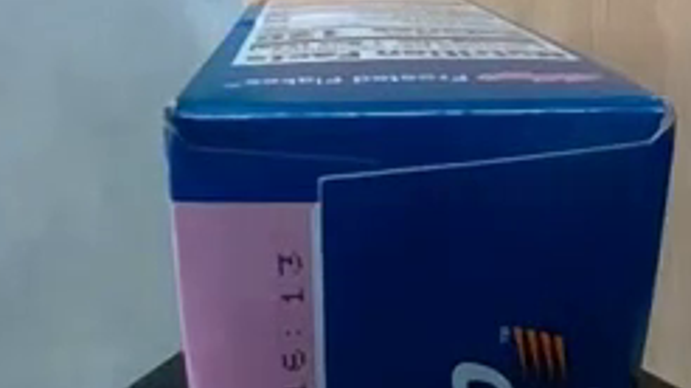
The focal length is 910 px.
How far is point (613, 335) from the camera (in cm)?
7.5
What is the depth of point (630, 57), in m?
0.184
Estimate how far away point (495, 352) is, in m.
0.076
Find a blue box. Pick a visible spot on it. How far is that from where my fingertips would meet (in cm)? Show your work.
Where the fingertips would meet: at (405, 386), depth ≈ 11.0 cm
Blue box: at (422, 161), depth ≈ 7.2 cm
Forward = object depth − fingertip depth = 7.2 − 11.0 = -3.8 cm
Right of the fingertips ≈ -0.2 cm
Down from the fingertips ≈ -2.4 cm
Total distance = √(forward² + right² + down²) = √((-3.8)² + (-0.2)² + (-2.4)²) = 4.5 cm
